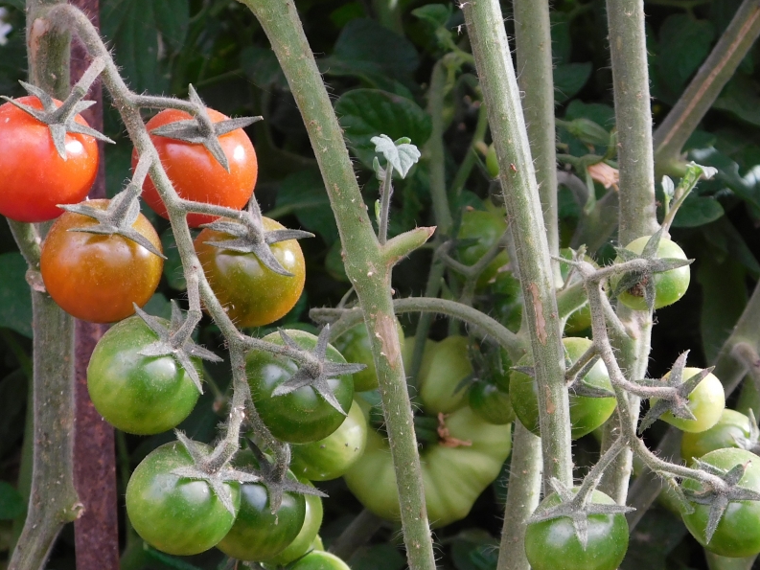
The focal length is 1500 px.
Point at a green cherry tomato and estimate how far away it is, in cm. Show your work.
Location: (137, 381)
Edges: (103, 337), (174, 427)
Apparent span = sqrt((174 - 103)**2 + (427 - 337)**2) = 115 px
Physical span ~ 2.6 cm
Distance = focal length * physical span / apparent span = 1500 * 2.6 / 115 = 33.9 cm
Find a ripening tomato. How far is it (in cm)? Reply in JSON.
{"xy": [31, 165], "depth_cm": 34.0}
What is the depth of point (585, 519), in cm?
34.9
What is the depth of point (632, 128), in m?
0.413
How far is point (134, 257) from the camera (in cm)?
34.4
